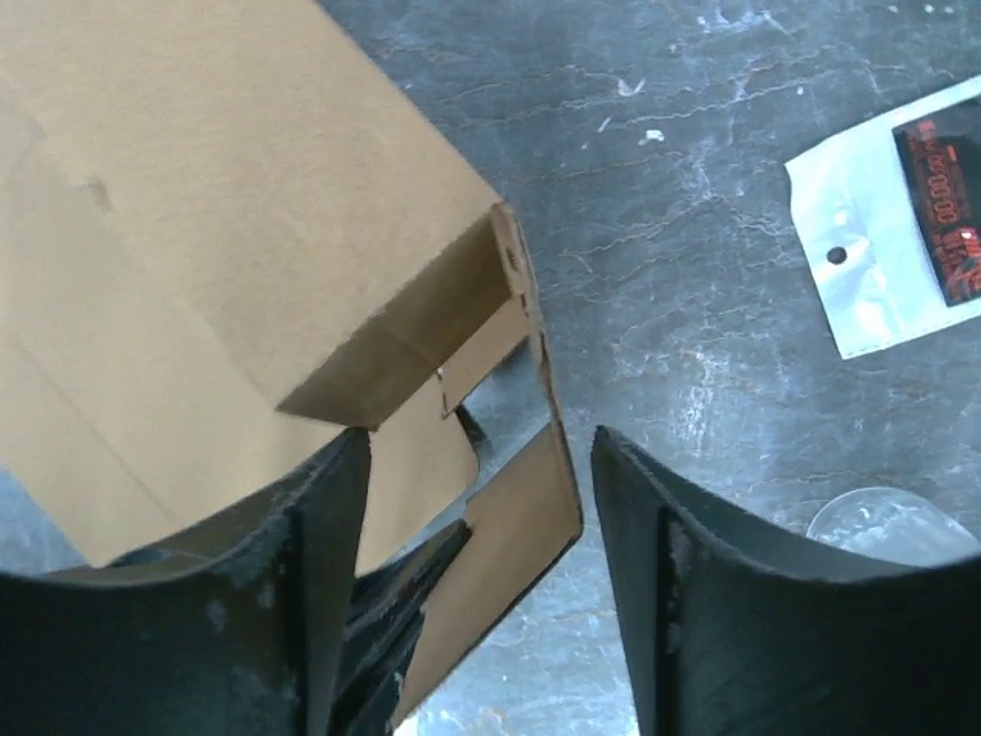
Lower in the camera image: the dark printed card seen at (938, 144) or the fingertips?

The fingertips.

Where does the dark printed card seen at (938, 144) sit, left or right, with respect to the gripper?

Right.

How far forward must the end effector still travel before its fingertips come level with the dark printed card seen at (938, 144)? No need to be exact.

15 cm.

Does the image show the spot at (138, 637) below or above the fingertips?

Below.

